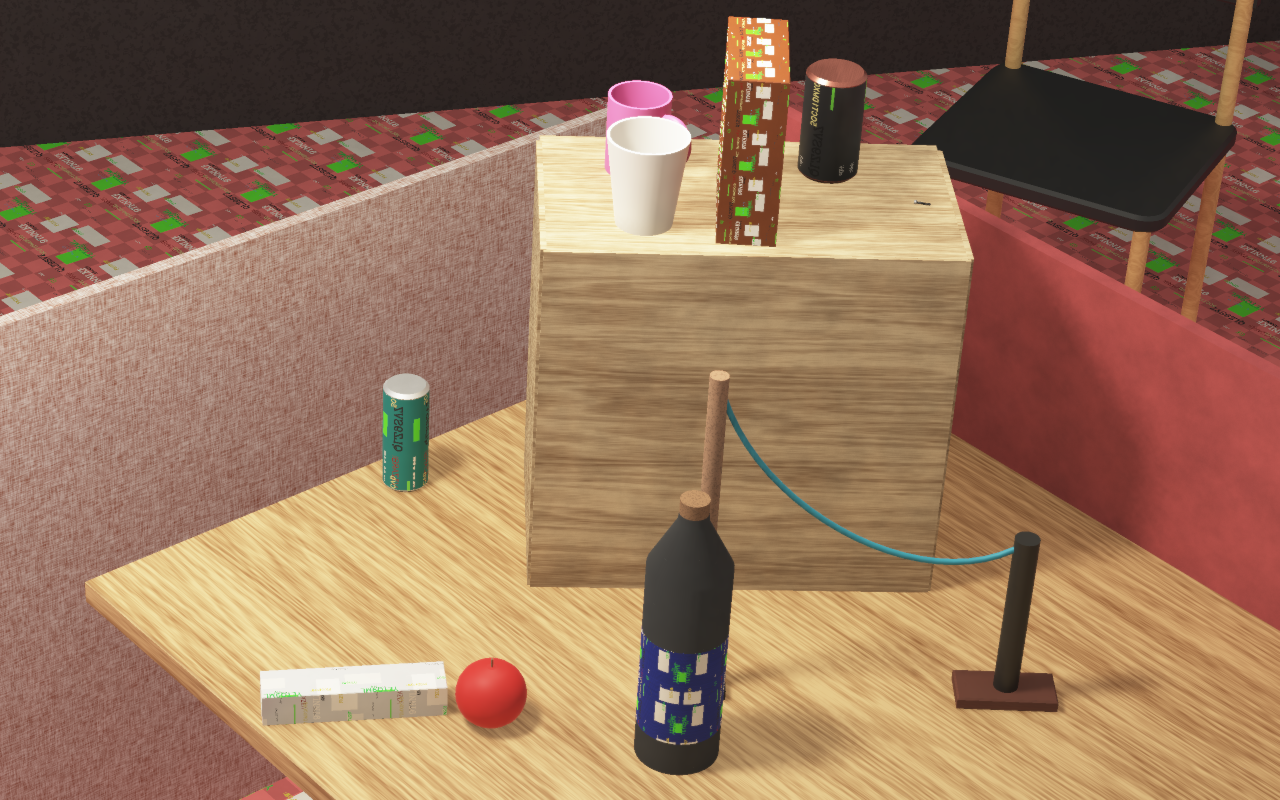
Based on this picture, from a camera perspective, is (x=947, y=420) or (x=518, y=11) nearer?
(x=947, y=420)

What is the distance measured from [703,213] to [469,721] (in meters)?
0.59

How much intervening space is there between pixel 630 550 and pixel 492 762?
0.34 meters

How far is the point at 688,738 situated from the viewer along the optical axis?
292.2 centimetres

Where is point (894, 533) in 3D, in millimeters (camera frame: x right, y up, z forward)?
(281, -147, 3193)

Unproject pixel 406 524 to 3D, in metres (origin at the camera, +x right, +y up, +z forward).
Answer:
(-0.266, -0.142, 3.297)

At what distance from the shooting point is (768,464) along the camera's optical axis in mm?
3136

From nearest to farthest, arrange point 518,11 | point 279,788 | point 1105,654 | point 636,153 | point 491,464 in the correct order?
point 636,153
point 1105,654
point 491,464
point 279,788
point 518,11

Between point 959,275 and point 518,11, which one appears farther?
point 518,11

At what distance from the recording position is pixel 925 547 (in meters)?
3.21

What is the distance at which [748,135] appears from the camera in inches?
115.97

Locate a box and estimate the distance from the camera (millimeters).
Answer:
(752, 131), 2943 millimeters

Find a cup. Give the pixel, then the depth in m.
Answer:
(646, 172), 2.968 m

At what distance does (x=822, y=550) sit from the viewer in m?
3.20

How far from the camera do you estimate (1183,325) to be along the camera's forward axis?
3180mm

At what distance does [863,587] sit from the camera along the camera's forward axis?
323.0 centimetres

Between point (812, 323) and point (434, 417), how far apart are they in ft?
3.13

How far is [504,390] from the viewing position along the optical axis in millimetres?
3944

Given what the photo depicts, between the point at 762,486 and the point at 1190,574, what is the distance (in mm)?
523
